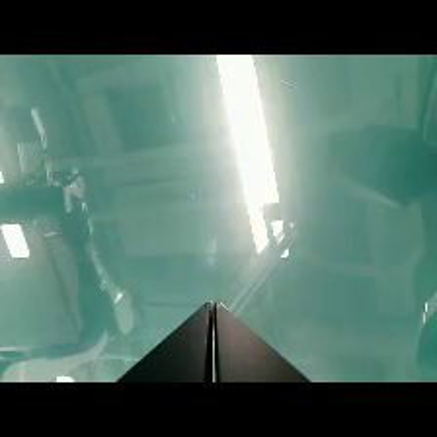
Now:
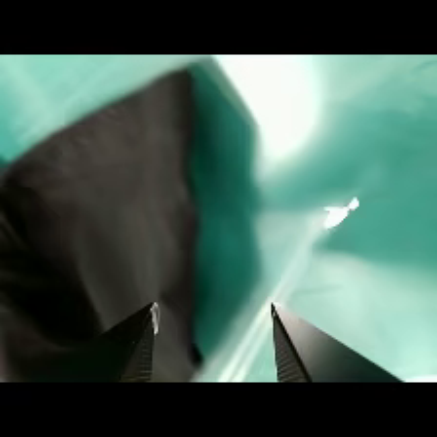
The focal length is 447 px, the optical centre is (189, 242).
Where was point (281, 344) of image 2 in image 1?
on the gripper
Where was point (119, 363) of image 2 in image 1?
on the gripper
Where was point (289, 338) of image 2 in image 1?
on the gripper
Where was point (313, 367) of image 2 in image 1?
on the gripper
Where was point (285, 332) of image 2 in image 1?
on the gripper
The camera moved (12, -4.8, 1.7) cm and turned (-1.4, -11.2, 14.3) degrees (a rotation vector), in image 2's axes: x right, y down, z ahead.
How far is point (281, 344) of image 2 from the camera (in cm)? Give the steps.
Match in image 1: it moves with the camera, so can't triangulate
Depth ≈ 14.6 cm
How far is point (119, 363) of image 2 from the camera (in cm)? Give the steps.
Match in image 1: it moves with the camera, so can't triangulate
Depth ≈ 12.1 cm
